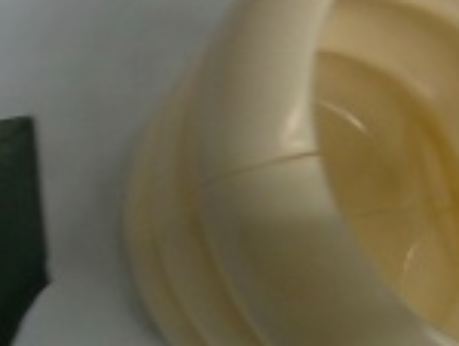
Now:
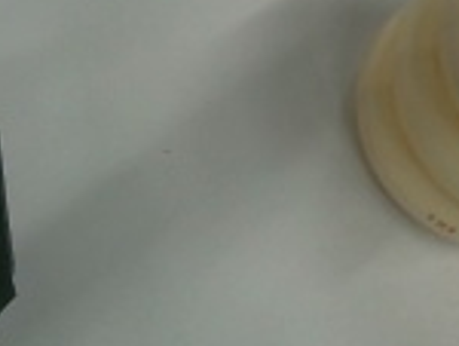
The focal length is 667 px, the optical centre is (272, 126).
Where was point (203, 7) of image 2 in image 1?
out of view
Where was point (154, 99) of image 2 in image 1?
hidden
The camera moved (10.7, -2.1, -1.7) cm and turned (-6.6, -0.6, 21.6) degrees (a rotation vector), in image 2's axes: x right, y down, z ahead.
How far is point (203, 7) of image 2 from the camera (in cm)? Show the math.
Same point in image 1: out of view, so can't triangulate
Estimated depth ~ 26.5 cm
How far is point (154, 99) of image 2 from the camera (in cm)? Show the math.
Same point in image 1: hidden, so can't triangulate
Estimated depth ~ 24.8 cm
